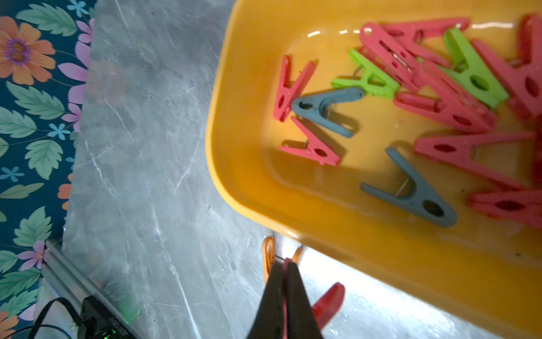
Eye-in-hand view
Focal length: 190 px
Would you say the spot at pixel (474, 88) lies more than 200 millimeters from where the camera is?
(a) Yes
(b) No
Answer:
(b) No
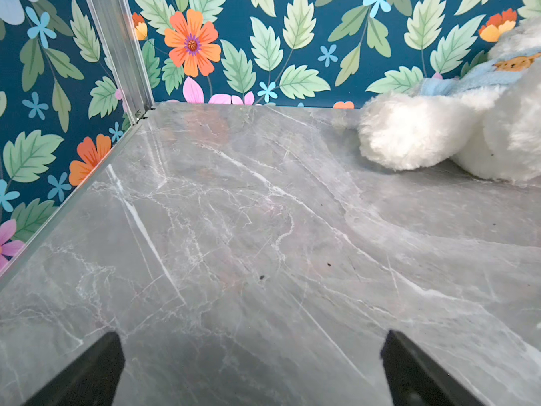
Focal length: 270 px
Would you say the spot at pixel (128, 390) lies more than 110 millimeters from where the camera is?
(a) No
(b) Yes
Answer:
(b) Yes
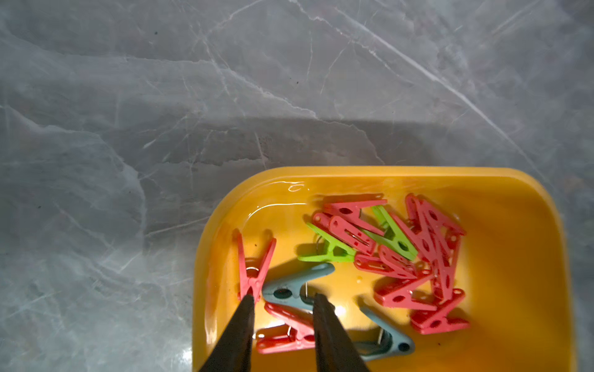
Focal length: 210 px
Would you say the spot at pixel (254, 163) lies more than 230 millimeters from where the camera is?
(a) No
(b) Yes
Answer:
(a) No
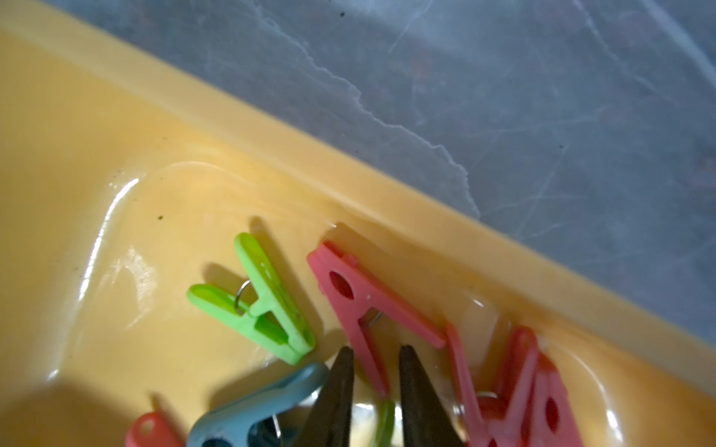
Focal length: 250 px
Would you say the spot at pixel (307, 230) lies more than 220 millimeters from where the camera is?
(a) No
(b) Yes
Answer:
(a) No
